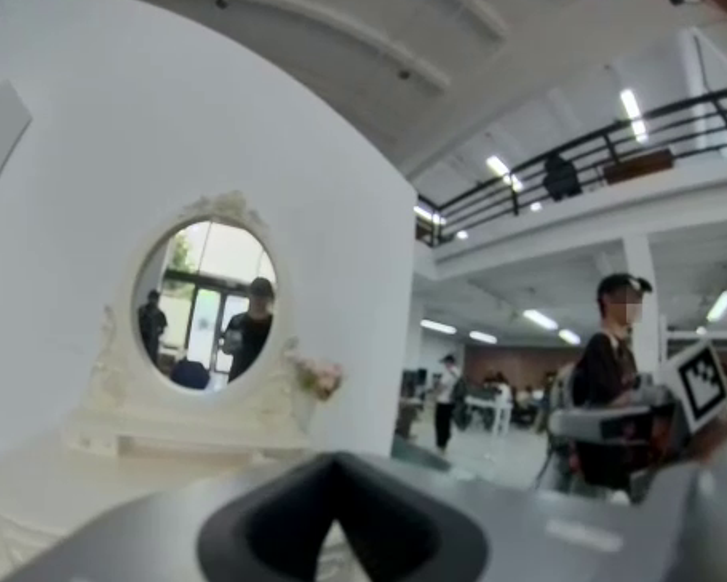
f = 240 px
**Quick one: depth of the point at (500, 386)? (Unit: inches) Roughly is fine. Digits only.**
196

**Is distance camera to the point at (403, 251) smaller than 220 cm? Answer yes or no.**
yes

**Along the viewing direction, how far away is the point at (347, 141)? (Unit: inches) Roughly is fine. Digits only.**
43

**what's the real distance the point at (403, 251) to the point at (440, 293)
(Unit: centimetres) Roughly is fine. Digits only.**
329

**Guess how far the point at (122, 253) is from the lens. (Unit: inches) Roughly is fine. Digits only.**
20

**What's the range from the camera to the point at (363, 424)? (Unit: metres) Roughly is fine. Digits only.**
0.88

